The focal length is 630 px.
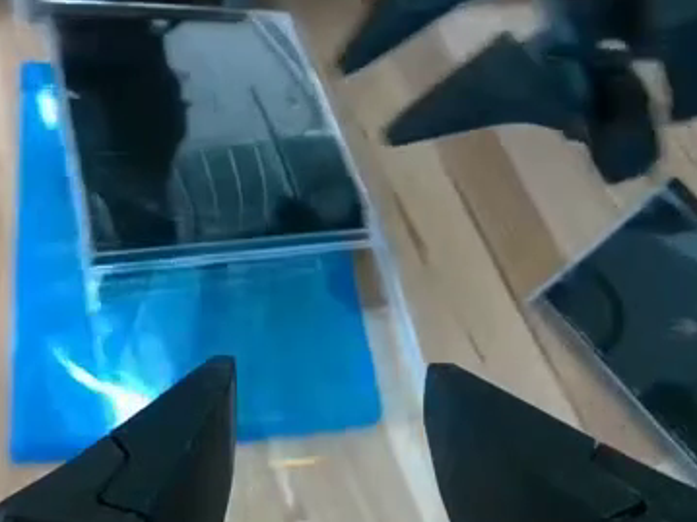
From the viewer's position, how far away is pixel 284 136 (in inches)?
11.24

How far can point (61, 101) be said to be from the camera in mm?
260

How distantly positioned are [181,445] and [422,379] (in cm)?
20.5

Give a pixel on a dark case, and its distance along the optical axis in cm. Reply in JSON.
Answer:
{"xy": [216, 150], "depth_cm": 26.9}

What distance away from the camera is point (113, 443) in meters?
0.07

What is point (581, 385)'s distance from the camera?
29.5 centimetres

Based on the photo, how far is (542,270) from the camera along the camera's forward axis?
320 mm

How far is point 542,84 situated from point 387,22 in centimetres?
7.0

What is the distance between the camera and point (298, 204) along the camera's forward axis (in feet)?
0.88

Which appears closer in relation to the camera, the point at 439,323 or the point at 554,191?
the point at 439,323

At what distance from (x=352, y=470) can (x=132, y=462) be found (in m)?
0.18

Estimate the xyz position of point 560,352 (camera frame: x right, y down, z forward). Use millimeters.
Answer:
(97, 43, 300)

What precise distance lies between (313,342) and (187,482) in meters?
0.18

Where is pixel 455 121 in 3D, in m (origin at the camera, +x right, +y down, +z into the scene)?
(0.043, -0.058, 0.268)

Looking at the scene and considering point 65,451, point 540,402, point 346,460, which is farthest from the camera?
point 540,402

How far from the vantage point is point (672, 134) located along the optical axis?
417 millimetres

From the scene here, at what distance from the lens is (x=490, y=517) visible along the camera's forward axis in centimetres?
8.4

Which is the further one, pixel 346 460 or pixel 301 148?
pixel 301 148
